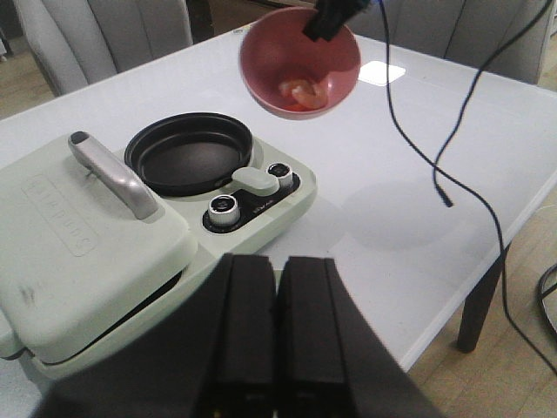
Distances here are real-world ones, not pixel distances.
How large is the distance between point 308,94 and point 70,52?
997 mm

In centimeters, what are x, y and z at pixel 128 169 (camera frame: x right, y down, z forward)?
(-14.4, -1.9, 41.0)

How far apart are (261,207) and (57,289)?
0.219 m

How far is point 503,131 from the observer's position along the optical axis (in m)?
0.686

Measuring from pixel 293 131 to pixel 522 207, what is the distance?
0.355 metres

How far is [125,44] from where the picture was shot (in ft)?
4.355

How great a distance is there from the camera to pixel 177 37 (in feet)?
4.436

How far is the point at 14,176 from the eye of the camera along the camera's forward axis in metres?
0.476

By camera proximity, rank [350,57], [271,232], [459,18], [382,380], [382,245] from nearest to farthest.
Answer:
[382,380] < [350,57] < [271,232] < [382,245] < [459,18]

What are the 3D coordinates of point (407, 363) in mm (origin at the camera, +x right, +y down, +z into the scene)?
(122, 165, 407)

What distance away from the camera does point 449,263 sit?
49.3 cm

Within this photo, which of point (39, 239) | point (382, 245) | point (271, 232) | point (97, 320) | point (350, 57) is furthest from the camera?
point (382, 245)

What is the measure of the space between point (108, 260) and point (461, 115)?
60.5cm

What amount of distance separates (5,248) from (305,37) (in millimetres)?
366

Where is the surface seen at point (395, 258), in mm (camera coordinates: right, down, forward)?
(136, 80, 502)

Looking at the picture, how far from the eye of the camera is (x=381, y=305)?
454 mm

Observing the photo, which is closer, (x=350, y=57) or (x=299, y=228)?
(x=350, y=57)

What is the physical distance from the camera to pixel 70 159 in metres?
0.484

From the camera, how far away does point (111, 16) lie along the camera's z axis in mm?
1280

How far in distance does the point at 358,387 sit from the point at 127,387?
3.4 cm

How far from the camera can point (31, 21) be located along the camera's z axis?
108.6 centimetres

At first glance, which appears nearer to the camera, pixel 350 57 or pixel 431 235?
pixel 350 57

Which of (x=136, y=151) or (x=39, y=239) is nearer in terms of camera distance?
(x=39, y=239)
